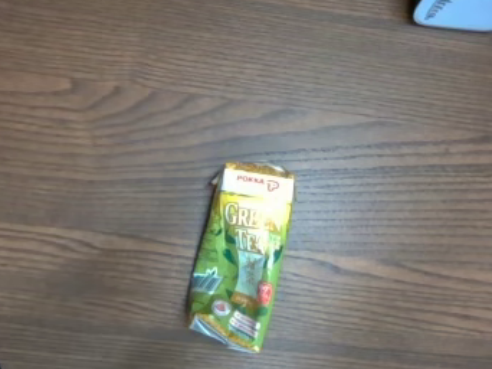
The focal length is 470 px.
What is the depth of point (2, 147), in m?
0.37
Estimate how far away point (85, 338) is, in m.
0.37
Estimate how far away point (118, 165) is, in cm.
38.0
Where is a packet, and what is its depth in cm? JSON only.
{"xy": [242, 250], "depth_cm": 33.9}
